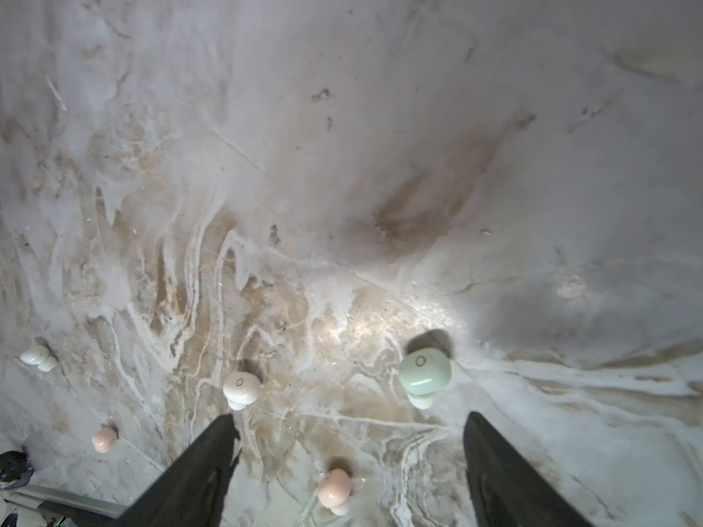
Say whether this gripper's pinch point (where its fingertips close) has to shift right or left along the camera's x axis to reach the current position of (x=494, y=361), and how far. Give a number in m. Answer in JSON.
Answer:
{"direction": "right", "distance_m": 0.058}

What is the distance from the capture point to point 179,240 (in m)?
0.16

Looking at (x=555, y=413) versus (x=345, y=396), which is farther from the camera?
(x=345, y=396)

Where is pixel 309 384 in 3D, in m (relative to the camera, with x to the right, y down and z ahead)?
(-0.022, 0.061, 0.158)

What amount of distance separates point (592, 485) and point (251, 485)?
203mm

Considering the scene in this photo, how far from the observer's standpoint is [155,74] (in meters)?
0.13

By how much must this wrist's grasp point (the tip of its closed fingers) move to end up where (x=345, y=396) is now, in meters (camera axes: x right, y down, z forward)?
(-0.002, 0.014, 0.057)

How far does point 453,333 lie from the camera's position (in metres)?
0.12

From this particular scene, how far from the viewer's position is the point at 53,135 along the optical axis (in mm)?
168

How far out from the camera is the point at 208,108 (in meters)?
0.13

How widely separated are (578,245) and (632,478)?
0.09 m

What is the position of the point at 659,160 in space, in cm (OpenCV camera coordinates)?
(8.5, -2.7, 8.1)

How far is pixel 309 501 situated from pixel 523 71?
238 millimetres

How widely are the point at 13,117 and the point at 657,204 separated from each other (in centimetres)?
31.4

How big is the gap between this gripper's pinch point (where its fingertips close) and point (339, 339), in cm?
4.9

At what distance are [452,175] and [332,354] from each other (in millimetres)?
94

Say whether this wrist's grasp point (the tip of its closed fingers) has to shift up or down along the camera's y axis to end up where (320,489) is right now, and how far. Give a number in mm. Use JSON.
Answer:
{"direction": "down", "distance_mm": 69}

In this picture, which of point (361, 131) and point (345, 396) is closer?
point (361, 131)

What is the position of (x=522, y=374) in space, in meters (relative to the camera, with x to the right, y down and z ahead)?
(0.066, 0.040, 0.114)

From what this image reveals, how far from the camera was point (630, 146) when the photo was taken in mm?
82

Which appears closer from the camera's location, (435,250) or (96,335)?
(435,250)

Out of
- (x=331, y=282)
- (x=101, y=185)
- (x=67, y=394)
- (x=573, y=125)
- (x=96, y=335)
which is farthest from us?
(x=67, y=394)

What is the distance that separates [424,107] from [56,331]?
325 mm

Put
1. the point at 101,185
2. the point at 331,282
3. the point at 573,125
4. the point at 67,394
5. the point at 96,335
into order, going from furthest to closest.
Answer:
the point at 67,394 > the point at 96,335 > the point at 101,185 > the point at 331,282 > the point at 573,125

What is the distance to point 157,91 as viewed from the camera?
0.437 feet

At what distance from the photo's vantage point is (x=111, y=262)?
7.38 inches

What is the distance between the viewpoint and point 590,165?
0.09m
